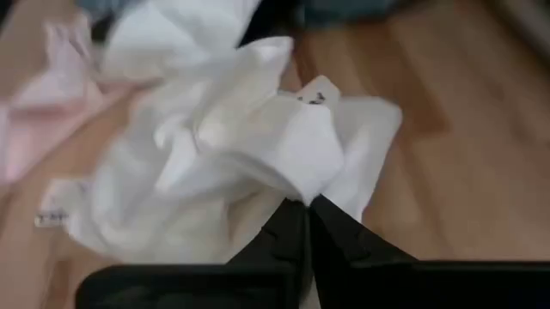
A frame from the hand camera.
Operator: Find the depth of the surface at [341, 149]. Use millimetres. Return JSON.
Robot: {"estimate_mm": 130}
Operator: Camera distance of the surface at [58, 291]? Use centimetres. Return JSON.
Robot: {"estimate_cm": 16.5}
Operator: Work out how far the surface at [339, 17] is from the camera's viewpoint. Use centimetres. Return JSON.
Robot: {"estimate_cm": 24.0}
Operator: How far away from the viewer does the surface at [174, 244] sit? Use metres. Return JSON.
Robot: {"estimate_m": 0.137}
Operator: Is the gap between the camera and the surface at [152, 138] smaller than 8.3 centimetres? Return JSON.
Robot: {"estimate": false}
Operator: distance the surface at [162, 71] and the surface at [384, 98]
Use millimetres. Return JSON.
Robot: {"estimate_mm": 169}
